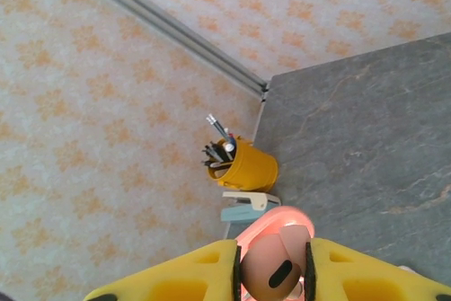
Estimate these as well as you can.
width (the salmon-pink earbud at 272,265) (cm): 1.5
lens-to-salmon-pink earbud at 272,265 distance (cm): 8.8
